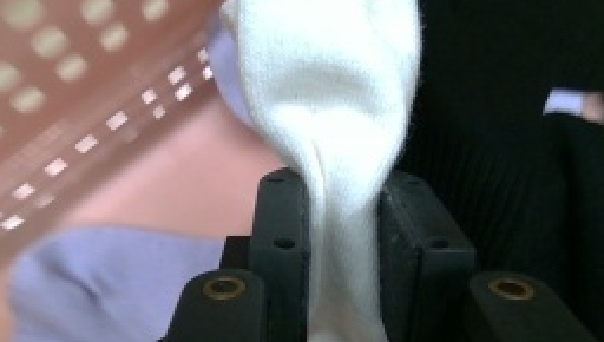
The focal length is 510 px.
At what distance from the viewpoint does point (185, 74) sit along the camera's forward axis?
172mm

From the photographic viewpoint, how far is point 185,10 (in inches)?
6.47

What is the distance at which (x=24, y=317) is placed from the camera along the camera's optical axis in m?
0.15

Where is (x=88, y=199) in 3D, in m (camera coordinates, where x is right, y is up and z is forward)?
(-0.068, -0.009, 0.162)

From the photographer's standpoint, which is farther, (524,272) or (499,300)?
(524,272)

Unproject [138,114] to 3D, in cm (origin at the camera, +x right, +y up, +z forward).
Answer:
(-5.3, 1.8, 16.8)

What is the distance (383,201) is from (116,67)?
102mm

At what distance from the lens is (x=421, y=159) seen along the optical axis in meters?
0.15

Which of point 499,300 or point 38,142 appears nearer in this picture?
point 499,300

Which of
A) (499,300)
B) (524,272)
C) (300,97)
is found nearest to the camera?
(499,300)

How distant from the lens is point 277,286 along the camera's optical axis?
8.3cm

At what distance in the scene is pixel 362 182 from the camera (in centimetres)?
10.6

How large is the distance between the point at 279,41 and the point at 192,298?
55mm

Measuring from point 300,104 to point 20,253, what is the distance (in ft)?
0.35

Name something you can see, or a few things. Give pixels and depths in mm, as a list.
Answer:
- lavender sock [112, 284]: 155 mm

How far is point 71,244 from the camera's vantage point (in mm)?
154

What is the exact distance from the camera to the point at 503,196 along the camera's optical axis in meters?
0.15
